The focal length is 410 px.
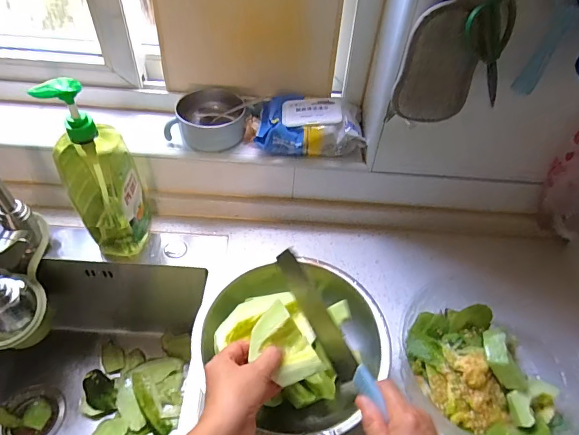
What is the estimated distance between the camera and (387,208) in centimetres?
73.8

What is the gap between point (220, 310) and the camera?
24.88 inches

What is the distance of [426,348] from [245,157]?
1.293 ft

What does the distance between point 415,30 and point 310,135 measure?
0.23 m

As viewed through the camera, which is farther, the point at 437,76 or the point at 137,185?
the point at 137,185

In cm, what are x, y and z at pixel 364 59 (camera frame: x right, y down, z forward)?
(12.2, -25.6, 66.2)

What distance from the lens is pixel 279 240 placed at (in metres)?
0.70

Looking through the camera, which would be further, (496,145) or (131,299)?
(131,299)

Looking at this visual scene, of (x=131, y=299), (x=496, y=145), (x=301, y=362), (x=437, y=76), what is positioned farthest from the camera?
(x=131, y=299)

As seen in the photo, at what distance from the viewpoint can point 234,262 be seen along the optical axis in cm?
66.9

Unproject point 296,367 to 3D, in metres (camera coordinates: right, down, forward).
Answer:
(0.007, 0.152, 0.414)

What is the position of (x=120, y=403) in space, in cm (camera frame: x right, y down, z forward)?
(-29.2, 32.0, 70.4)

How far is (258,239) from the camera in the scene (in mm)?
705

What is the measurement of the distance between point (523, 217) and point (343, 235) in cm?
32.5

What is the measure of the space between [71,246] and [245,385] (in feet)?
1.55

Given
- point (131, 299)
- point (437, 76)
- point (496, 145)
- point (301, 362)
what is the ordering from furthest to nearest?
point (131, 299), point (496, 145), point (437, 76), point (301, 362)

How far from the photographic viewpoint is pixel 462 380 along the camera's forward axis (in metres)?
0.53

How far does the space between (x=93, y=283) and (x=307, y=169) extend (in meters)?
0.48

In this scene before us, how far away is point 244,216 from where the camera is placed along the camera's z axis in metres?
0.74

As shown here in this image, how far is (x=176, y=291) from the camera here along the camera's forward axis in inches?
34.56

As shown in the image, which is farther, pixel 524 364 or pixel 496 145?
pixel 496 145

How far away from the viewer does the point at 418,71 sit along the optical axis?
1.623 ft

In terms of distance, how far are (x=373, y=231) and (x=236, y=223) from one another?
251 mm
